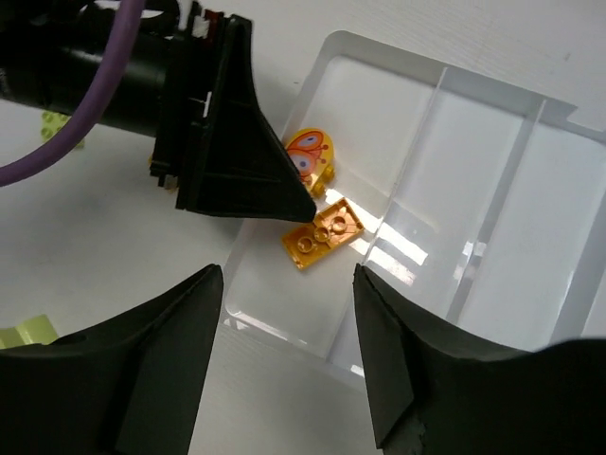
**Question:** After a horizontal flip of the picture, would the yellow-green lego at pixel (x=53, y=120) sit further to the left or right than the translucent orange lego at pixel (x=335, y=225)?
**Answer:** right

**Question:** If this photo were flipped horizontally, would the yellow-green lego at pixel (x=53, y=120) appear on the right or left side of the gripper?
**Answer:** right

